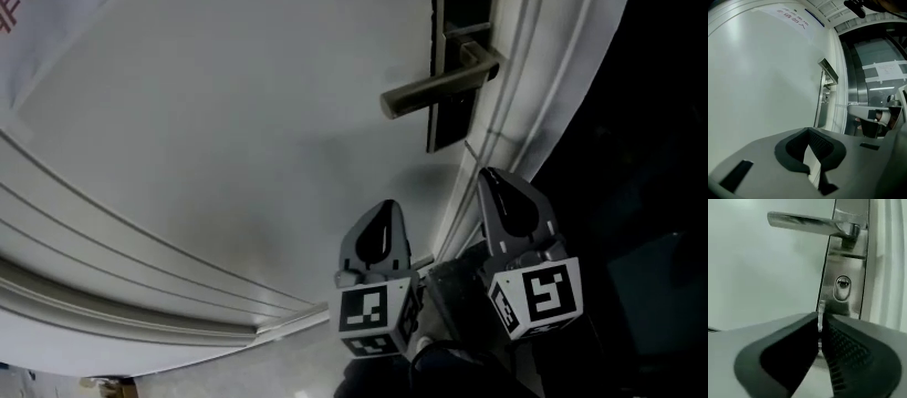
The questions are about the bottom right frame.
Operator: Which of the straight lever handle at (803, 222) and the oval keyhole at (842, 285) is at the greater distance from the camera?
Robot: It's the oval keyhole.
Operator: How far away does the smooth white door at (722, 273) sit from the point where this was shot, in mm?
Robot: It's about 257 millimeters away.
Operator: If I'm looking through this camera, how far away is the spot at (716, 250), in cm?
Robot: Looks like 26.0 centimeters.
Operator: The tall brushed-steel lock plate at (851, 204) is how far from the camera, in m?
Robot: I'd estimate 0.204 meters.
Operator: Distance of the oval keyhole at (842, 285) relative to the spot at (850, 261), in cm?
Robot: Looks like 4.1 centimeters.
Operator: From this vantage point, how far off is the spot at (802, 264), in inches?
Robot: The depth is 9.1 inches.
